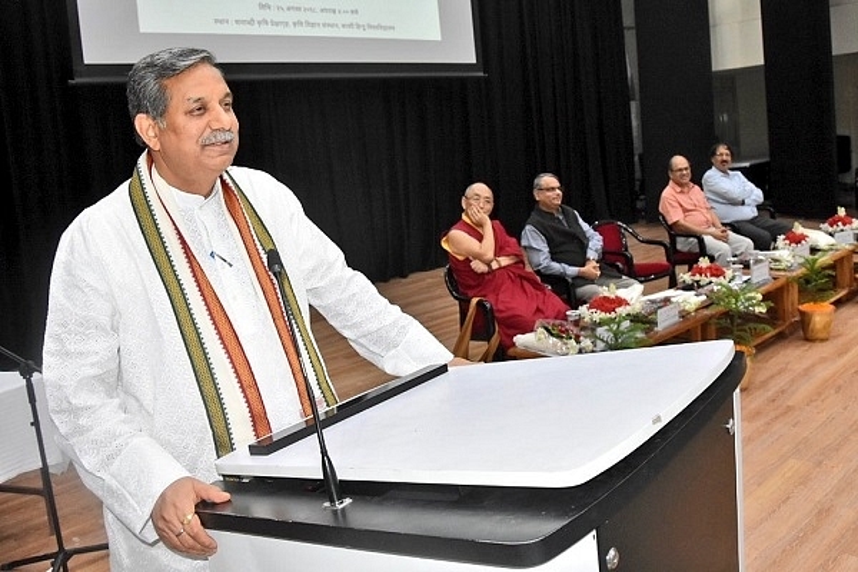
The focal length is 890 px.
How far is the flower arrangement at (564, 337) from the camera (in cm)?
384.8
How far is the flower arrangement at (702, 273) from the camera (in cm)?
466.8
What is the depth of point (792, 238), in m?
5.432
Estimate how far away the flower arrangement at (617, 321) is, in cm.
388.1
